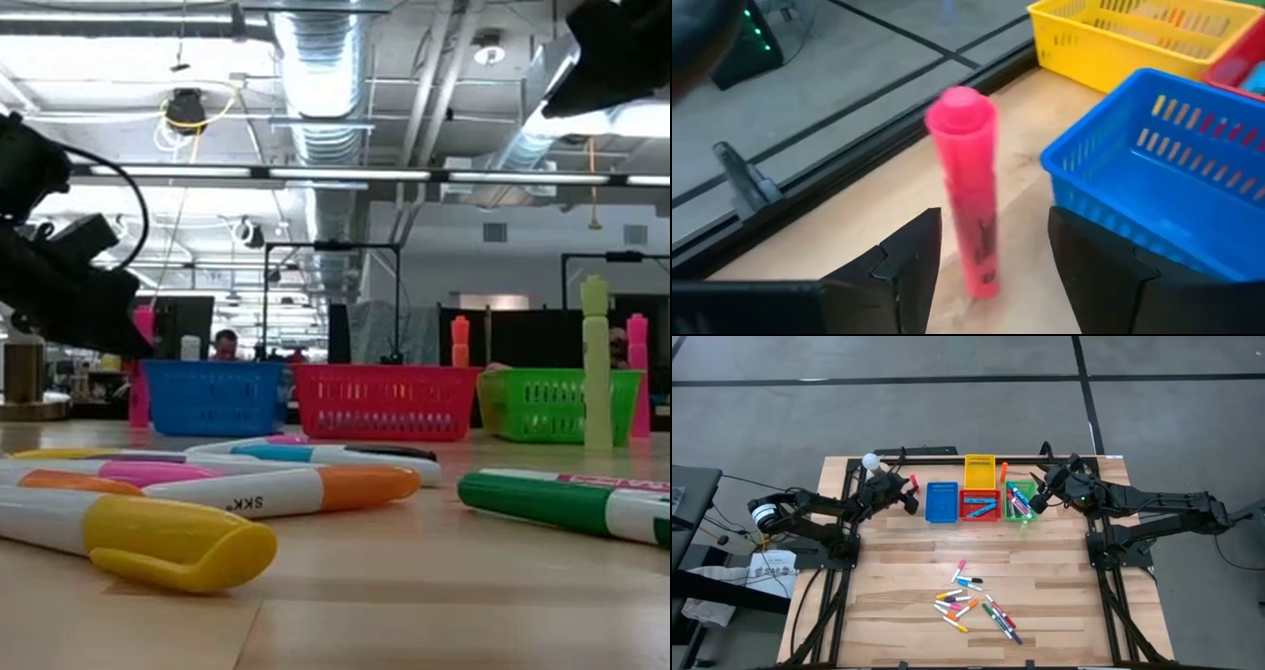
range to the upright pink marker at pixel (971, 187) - 9.0 centimetres
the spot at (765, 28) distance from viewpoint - 209.7 centimetres
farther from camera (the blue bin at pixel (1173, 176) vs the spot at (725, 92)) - the spot at (725, 92)
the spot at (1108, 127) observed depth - 18.1 centimetres
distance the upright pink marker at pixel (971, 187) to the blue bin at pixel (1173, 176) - 17.2 centimetres
